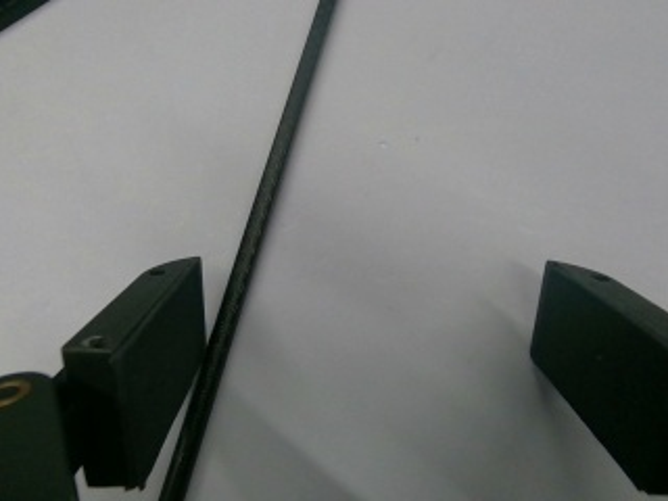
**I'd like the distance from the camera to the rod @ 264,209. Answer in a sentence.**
The image puts the rod @ 264,209 at a depth of 12.1 cm.

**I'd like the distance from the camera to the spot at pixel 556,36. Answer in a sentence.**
The image puts the spot at pixel 556,36 at a depth of 14.9 cm.

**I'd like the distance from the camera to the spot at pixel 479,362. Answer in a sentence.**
The image puts the spot at pixel 479,362 at a depth of 10.7 cm.

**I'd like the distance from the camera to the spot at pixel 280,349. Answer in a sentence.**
The image puts the spot at pixel 280,349 at a depth of 10.7 cm.

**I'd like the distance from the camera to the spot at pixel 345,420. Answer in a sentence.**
The image puts the spot at pixel 345,420 at a depth of 10.1 cm.

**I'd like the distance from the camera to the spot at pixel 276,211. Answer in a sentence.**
The image puts the spot at pixel 276,211 at a depth of 12.1 cm.

